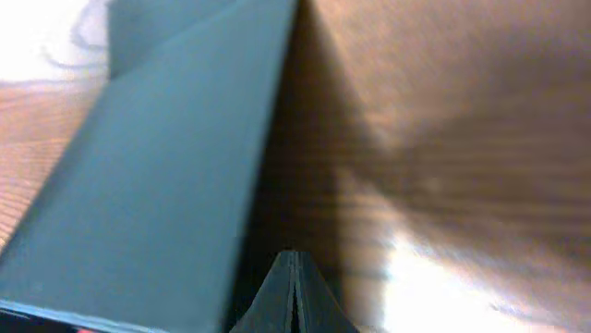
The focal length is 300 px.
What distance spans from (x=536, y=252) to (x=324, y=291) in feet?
0.289

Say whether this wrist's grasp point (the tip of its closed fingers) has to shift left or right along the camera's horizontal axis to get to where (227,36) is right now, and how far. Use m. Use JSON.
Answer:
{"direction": "left", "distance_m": 0.041}

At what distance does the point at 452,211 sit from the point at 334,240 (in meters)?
0.054

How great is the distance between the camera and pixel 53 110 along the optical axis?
322mm

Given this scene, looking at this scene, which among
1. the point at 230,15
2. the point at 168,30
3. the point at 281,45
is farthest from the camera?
the point at 168,30

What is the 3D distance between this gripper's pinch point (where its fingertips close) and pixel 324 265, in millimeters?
58

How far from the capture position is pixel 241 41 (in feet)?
0.600

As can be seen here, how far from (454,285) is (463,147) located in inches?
2.17

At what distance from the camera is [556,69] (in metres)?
0.106

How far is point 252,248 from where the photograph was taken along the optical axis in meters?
0.171

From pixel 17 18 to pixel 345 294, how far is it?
0.536m

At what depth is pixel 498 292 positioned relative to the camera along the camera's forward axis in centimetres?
11.1

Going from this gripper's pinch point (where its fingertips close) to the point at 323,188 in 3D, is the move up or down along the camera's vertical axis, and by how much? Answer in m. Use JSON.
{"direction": "up", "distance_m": 0.023}

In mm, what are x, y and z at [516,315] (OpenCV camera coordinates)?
(81, 55, 108)

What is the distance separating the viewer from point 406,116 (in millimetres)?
132

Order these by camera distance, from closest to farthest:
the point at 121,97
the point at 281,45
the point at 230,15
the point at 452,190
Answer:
the point at 452,190 < the point at 281,45 < the point at 230,15 < the point at 121,97

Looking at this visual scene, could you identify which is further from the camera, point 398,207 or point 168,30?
point 168,30

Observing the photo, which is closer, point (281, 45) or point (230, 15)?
point (281, 45)

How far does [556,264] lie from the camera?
103 mm

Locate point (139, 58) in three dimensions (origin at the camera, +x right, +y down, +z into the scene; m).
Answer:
(-0.124, -0.086, 0.242)

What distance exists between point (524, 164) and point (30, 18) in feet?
1.725

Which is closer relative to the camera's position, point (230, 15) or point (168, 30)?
point (230, 15)

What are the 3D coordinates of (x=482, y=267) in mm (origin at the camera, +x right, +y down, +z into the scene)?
(73, 39, 114)

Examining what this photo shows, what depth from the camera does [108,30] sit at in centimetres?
27.1

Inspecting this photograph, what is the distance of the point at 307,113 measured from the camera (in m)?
0.159

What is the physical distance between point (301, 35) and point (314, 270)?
0.428 feet

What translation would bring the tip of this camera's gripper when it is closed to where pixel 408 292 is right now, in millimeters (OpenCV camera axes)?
(50, 20, 33)
